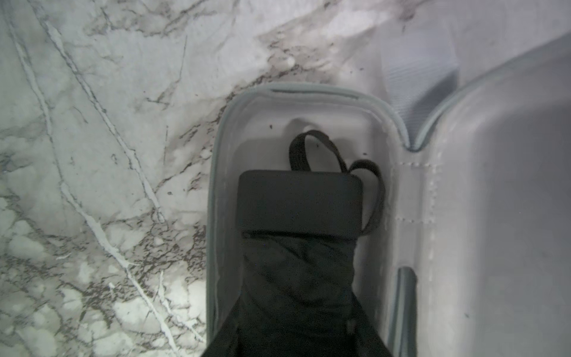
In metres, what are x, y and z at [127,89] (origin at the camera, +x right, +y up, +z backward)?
(-0.097, 0.051, -0.118)

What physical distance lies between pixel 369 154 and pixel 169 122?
111mm

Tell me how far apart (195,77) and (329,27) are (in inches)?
2.94

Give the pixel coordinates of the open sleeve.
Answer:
[216,191]

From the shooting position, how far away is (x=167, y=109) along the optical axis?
11.5cm

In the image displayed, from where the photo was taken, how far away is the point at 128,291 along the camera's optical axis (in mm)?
128

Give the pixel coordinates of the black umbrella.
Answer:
[298,247]

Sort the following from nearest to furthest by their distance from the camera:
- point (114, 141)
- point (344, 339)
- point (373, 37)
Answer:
point (344, 339)
point (373, 37)
point (114, 141)

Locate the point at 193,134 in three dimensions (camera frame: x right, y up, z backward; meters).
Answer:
(-0.055, 0.025, -0.113)

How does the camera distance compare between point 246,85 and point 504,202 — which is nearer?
point 504,202

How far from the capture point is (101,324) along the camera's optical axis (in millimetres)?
134

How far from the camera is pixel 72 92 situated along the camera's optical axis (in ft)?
0.410

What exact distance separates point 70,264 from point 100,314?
3.8 cm

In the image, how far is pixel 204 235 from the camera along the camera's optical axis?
0.379ft

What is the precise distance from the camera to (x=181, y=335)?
123 millimetres

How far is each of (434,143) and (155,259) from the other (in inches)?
6.26

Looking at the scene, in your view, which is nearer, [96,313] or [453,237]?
[453,237]

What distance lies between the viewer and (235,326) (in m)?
0.074

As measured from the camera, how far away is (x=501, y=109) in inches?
3.15
